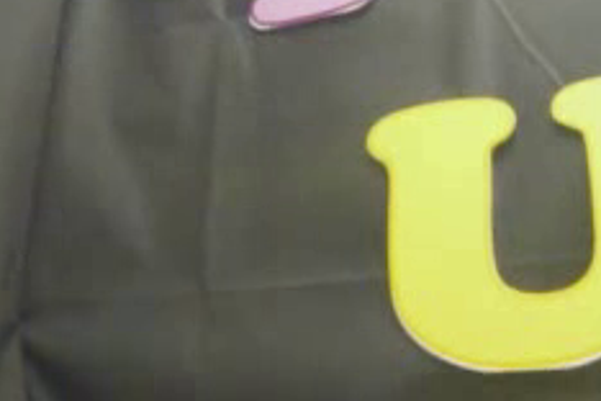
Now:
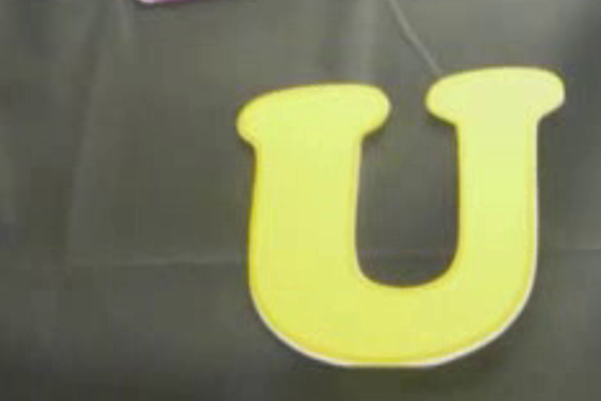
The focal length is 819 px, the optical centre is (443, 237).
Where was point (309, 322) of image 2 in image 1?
[454, 333]
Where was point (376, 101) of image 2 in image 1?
[501, 113]
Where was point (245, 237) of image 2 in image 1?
[384, 254]
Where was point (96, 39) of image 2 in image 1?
[216, 69]
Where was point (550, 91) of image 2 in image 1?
out of view
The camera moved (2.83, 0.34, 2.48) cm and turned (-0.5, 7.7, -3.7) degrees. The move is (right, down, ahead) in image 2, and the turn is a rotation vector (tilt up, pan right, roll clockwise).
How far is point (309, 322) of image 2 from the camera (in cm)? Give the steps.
In image 1: (454, 333)
Lens distortion: too large to triangulate
Estimated depth ~ 81.9 cm
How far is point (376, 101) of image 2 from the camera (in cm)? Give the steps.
In image 1: (501, 113)
Lens distortion: too large to triangulate
Estimated depth ~ 88.2 cm
